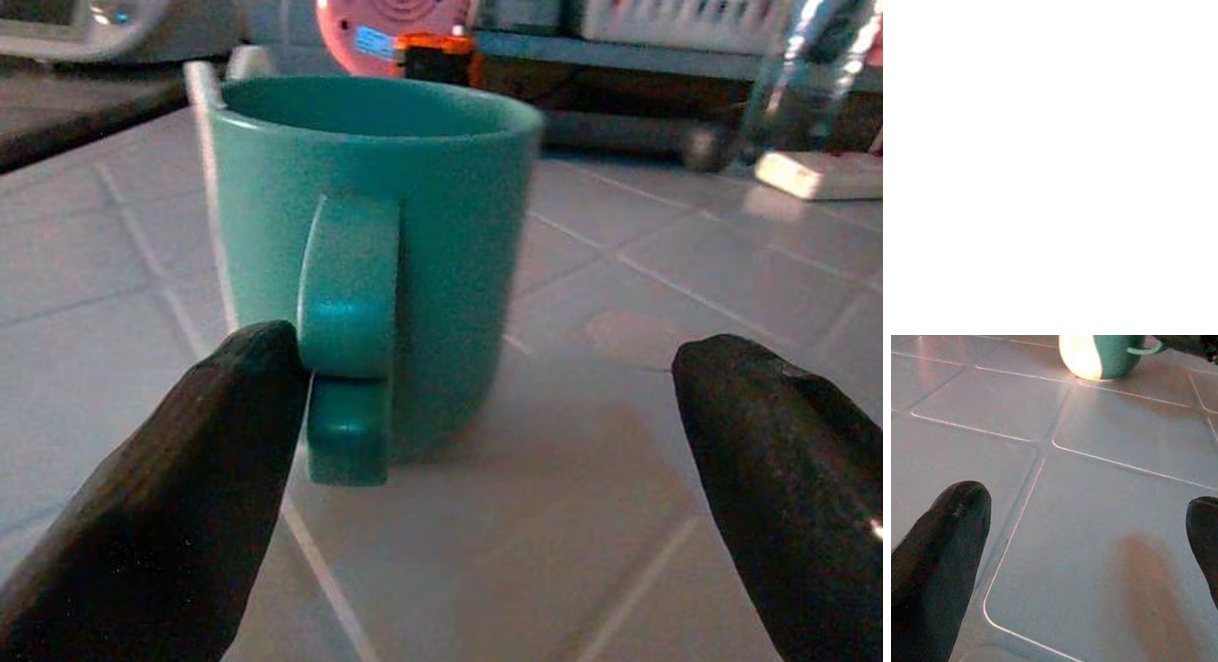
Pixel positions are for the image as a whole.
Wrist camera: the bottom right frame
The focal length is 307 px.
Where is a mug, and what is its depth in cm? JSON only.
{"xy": [1099, 340], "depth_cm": 24.0}
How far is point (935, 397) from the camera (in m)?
0.23
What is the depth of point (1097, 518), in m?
0.14
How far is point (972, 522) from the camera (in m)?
0.08
